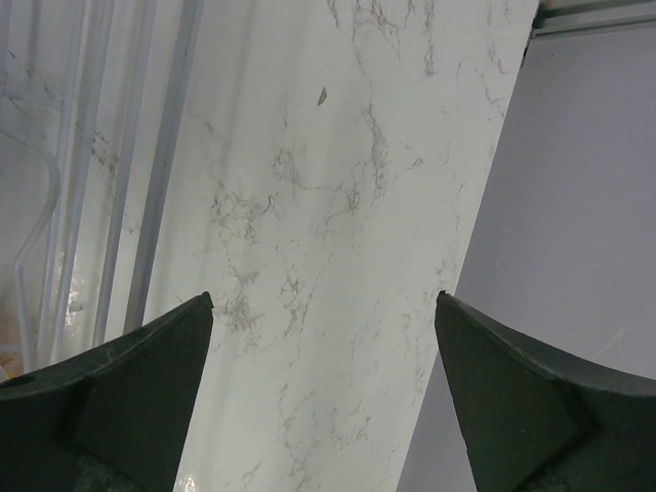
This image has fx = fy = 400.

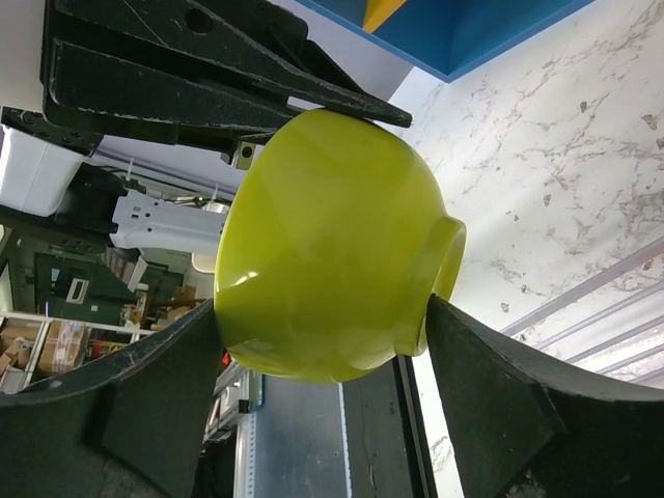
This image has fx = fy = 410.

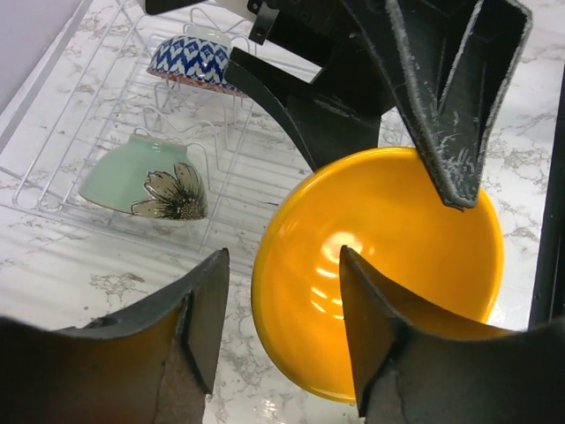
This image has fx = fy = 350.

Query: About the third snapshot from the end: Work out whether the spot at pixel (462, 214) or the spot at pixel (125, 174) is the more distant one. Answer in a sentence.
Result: My answer is the spot at pixel (462, 214).
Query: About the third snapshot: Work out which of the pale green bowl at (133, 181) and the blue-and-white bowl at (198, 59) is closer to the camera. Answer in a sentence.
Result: The closer one is the pale green bowl.
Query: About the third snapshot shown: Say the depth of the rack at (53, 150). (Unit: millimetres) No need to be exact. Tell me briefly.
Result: Roughly 438 millimetres.
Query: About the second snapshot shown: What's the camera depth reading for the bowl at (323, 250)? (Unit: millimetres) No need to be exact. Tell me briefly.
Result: Around 116 millimetres.
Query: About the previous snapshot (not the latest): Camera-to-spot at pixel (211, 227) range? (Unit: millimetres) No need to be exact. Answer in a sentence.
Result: The depth is 521 millimetres.
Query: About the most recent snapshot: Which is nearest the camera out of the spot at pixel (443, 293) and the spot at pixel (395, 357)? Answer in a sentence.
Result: The spot at pixel (395, 357) sits closer.
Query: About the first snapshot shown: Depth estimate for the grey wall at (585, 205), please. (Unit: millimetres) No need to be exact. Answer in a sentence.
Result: I'd say 393 millimetres.
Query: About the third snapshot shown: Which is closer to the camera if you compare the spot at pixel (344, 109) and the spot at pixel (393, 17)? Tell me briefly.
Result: Looks like the spot at pixel (393, 17).
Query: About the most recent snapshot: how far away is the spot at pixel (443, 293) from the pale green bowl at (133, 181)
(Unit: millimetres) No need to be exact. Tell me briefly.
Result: About 249 millimetres.
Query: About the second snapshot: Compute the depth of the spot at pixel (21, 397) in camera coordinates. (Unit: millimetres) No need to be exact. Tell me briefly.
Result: About 63 millimetres from the camera.
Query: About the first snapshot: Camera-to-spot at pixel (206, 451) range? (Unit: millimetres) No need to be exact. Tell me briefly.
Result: 285 millimetres from the camera.
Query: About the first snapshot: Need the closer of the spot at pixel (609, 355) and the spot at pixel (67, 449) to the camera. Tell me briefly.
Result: Looks like the spot at pixel (67, 449).
